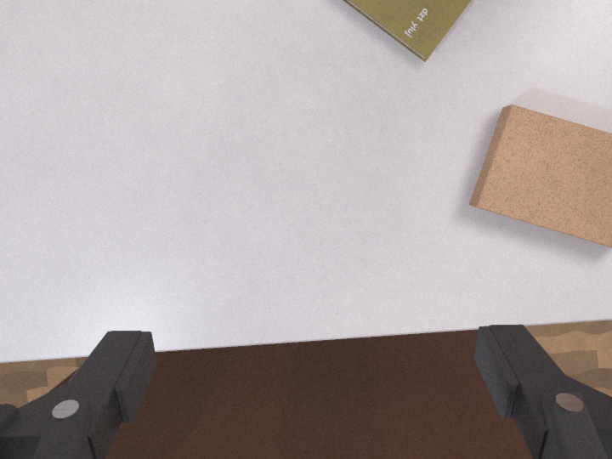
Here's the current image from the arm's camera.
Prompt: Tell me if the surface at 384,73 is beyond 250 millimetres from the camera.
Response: Yep.

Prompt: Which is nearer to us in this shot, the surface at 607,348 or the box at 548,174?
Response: The box at 548,174.

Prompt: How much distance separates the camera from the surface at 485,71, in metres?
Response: 0.373 metres.

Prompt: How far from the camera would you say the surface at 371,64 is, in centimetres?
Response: 37.8 centimetres.

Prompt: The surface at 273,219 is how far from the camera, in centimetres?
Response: 39.9 centimetres.

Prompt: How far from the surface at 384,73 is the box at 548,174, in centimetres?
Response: 13.9 centimetres.

